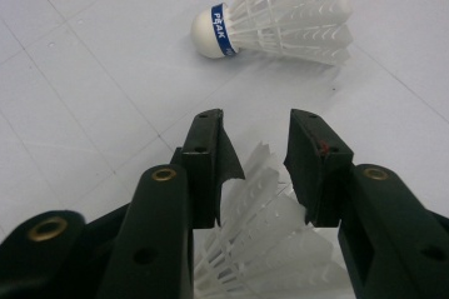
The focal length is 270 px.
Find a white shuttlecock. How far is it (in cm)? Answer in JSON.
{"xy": [297, 28], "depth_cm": 12.8}
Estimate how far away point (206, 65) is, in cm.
16.3
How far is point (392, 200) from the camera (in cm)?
6.7
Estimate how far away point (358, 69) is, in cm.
15.6
